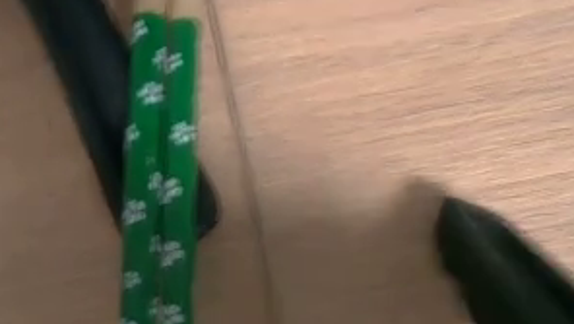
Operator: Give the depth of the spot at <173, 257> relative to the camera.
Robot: Roughly 4.8 inches from the viewpoint.
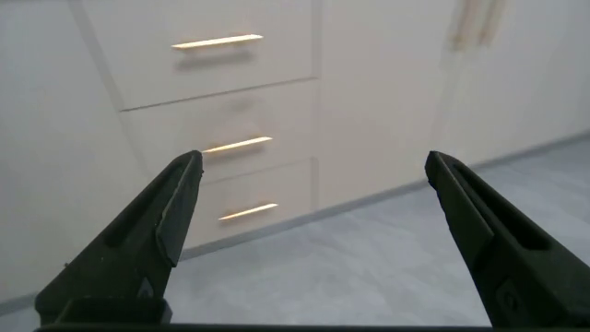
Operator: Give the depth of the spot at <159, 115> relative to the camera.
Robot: Roughly 21.8 inches from the viewpoint.
